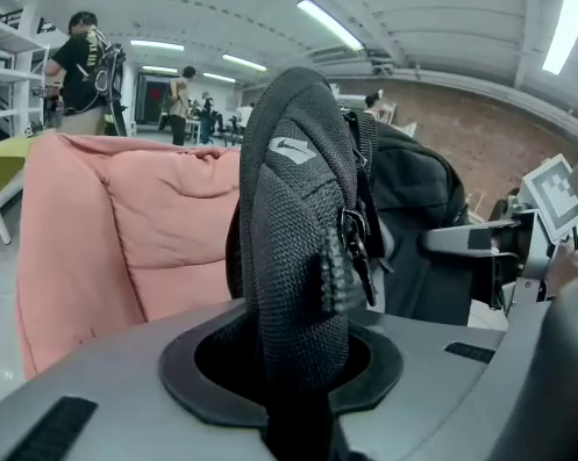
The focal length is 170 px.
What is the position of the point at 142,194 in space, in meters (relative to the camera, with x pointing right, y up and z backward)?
(-0.240, 0.054, -0.229)

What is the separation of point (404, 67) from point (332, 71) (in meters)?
1.713

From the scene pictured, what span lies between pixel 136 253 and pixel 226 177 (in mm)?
220

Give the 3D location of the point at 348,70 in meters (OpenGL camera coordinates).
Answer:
(1.343, 3.348, -2.778)

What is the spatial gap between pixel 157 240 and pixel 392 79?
13.864ft

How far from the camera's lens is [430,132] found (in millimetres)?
2275

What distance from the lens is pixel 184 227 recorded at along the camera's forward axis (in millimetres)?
277

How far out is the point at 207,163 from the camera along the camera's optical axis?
322 millimetres

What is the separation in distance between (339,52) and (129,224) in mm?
4032

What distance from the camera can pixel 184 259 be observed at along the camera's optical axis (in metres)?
0.282

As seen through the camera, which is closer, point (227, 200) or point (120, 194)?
point (120, 194)

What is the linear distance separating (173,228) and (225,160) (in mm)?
173

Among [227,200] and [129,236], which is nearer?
[129,236]

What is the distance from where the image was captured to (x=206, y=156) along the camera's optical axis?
0.326 m

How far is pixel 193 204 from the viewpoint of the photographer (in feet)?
0.943

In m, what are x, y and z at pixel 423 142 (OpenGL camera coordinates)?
(2.343, 1.437, -2.405)

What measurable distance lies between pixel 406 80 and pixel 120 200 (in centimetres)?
412.6

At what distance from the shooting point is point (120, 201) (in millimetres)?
209

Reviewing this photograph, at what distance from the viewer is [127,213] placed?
21.9 centimetres

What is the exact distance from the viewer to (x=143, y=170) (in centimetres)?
22.6
